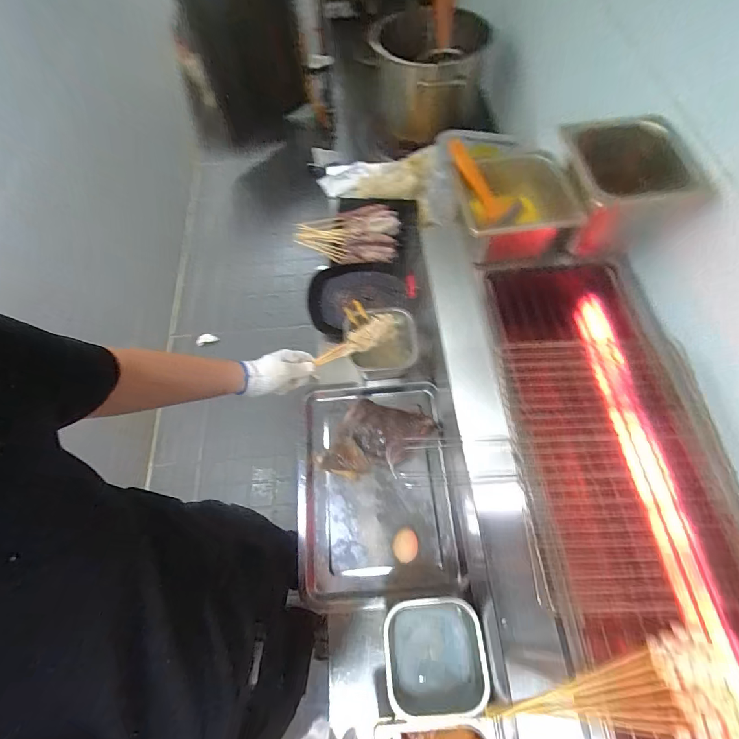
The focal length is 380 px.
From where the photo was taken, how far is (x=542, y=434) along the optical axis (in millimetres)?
479

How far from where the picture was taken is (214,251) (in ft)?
6.598

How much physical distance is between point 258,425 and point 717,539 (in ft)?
4.444

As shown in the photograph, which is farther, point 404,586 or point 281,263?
point 281,263

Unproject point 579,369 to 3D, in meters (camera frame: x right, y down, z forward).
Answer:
(0.285, 0.000, 0.512)

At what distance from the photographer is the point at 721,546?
42.2cm

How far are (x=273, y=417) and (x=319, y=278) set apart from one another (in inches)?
31.97

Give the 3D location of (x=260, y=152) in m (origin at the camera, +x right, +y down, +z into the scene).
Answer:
(-0.615, -1.229, 2.143)

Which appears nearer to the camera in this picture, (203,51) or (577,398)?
(577,398)

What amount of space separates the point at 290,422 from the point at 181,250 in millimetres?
1225

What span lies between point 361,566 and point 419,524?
12.1 centimetres

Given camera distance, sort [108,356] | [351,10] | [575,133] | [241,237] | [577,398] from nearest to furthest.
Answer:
[108,356]
[577,398]
[575,133]
[351,10]
[241,237]

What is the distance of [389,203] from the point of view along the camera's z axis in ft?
3.149

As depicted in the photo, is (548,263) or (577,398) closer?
(577,398)

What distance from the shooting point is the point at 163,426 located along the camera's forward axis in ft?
4.785

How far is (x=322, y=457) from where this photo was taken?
0.708 m

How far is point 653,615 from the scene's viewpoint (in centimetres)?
39.2

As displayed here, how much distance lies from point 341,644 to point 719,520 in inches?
21.10

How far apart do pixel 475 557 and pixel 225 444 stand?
1132 millimetres

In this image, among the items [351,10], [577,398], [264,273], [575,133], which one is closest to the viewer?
[577,398]

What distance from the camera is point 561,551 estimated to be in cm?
42.7

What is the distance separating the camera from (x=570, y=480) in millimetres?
453

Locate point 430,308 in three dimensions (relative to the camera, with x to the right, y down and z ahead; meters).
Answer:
(0.113, -0.113, 0.696)
